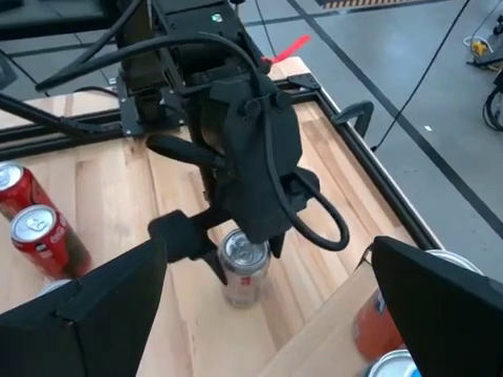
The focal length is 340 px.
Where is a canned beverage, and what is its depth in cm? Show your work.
Location: (45, 239)
Edges: (33, 263), (68, 225)
Size in the image = √((68 - 33)² + (263 - 225)²) = 52 px
Physical size ≈ 6.3 cm
Depth = focal length · physical size / size in the image = 340 · 6.3 / 52 = 41.2 cm
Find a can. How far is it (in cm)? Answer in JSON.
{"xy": [15, 192], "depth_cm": 46.3}
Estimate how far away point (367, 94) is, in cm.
227.0
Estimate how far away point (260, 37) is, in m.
2.714
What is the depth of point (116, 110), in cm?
72.2
